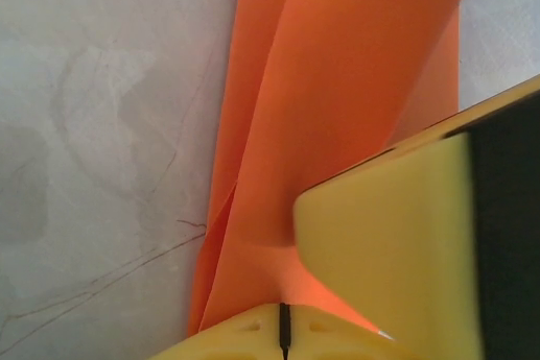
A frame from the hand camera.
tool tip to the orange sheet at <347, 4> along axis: 5.0 cm
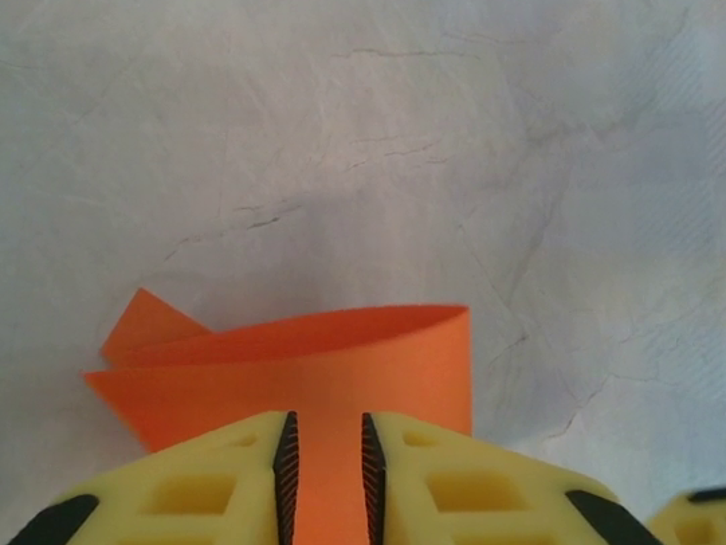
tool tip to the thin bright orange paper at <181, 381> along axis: 1.1 cm
